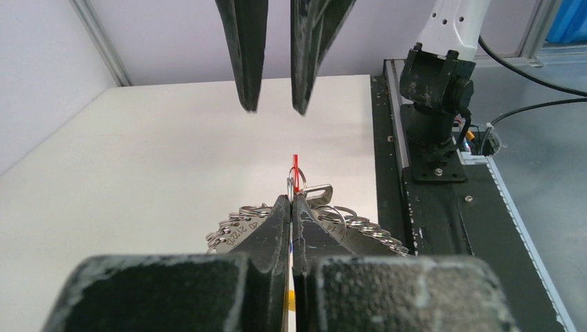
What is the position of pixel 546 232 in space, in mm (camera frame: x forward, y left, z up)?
(342, -291, -74)

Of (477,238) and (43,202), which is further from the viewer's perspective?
(43,202)

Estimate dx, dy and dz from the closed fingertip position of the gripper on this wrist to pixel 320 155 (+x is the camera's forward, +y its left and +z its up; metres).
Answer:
(0.345, -0.043, 0.038)

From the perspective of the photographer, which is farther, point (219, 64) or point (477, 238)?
point (219, 64)

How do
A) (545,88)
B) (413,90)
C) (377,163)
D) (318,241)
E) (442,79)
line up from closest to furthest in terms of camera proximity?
1. (318,241)
2. (442,79)
3. (413,90)
4. (377,163)
5. (545,88)

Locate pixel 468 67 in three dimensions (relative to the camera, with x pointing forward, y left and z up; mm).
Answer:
(366, -214, 125)

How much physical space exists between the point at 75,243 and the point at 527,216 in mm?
601

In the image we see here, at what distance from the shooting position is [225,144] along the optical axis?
1.812 feet

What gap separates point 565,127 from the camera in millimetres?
468

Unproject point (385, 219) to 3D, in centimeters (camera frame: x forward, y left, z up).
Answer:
(39.3, -11.9, -6.8)

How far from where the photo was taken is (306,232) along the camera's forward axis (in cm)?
9.5

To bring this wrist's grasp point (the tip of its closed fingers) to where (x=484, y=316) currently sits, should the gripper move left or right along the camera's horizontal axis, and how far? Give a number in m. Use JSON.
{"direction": "right", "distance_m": 0.021}

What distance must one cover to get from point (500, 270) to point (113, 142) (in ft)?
2.223

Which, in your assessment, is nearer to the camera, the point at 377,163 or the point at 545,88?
the point at 377,163

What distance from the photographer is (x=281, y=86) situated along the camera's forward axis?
69.7 centimetres

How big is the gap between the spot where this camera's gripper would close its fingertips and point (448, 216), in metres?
0.297

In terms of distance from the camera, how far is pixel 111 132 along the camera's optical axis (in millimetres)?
637

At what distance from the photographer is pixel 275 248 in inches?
3.23

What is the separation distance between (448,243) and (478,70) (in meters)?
0.464

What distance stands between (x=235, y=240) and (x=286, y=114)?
0.458 metres

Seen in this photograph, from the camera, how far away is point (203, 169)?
1.667 feet

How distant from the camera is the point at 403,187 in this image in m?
0.423

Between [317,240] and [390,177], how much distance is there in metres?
0.387

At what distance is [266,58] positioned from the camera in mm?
743

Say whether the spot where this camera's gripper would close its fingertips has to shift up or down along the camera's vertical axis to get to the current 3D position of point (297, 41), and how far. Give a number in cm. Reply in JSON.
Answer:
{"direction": "up", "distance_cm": 7.1}

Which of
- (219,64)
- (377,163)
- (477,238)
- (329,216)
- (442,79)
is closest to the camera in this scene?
(329,216)

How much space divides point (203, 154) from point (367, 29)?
0.459 m
